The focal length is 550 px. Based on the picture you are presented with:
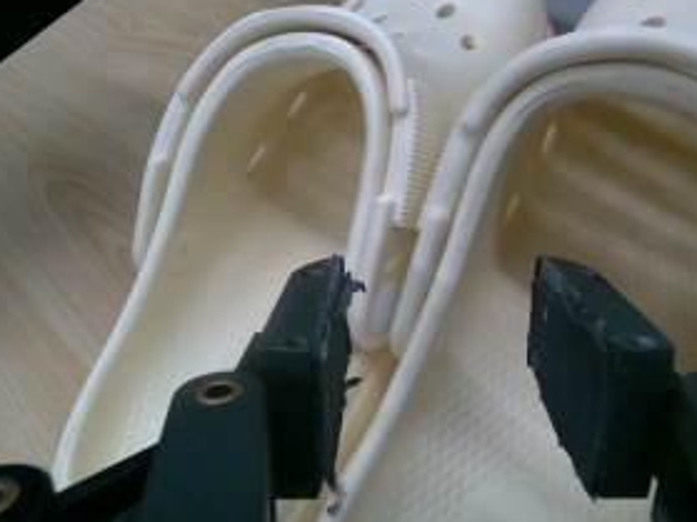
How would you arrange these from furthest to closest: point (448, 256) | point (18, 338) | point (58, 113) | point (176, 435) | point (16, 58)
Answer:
point (16, 58) > point (58, 113) > point (18, 338) > point (448, 256) > point (176, 435)

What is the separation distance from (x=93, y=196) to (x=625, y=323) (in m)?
0.30

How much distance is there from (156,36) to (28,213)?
0.499 feet

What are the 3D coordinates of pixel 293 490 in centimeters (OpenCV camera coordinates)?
(-0.8, 3.3, 7.7)

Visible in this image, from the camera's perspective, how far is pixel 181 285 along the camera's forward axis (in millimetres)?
196

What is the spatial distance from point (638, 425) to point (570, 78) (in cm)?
7.1

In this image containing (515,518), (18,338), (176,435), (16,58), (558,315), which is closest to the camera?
(176,435)

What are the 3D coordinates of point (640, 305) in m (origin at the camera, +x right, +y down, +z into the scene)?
(0.100, 0.015, 0.177)

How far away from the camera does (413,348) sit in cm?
13.4

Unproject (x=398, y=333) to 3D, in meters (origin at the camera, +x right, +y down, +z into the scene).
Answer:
(0.013, 0.019, 0.138)

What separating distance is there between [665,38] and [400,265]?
77mm

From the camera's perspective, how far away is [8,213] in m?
0.33

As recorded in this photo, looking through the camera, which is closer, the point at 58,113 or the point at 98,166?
the point at 98,166

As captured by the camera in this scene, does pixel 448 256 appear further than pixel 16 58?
No

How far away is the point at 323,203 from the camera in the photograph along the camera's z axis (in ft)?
0.73

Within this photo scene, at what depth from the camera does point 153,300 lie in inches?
7.42

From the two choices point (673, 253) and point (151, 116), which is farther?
point (151, 116)

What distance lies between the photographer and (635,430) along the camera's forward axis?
71 mm

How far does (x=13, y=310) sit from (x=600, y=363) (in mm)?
287

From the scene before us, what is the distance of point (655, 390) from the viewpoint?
69 millimetres

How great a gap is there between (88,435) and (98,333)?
0.278 ft

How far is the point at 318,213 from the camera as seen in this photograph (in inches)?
8.77

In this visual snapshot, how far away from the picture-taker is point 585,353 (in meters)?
0.08
